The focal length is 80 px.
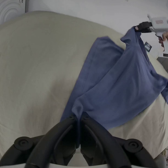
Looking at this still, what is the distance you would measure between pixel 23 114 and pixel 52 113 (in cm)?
5.2

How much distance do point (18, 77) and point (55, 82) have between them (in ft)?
0.29

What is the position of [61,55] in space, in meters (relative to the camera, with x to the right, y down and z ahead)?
(-0.062, -0.079, 0.200)

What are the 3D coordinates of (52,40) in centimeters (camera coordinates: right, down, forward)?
(-11.0, -15.6, 23.1)

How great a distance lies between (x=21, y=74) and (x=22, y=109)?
0.263 feet

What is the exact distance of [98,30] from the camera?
457 mm

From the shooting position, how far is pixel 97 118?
130mm

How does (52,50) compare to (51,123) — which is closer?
(51,123)

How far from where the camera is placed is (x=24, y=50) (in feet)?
0.56

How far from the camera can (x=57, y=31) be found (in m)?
0.28

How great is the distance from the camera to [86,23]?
0.51 m

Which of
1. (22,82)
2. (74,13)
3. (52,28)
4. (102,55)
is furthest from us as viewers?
(74,13)

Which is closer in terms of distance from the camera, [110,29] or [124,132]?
[124,132]

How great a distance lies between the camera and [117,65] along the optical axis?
21.3 cm

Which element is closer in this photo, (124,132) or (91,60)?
(124,132)

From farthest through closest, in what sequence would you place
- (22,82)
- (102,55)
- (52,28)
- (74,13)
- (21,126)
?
(74,13)
(52,28)
(102,55)
(22,82)
(21,126)

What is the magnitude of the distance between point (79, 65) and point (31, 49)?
0.15 m

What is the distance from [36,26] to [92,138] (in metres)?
0.47

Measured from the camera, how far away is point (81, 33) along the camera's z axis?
0.33 metres

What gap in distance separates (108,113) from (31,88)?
0.16 m

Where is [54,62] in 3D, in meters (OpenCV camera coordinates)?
(-0.073, -0.053, 0.179)

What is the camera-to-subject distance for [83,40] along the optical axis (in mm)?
283

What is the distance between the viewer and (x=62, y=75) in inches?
6.56
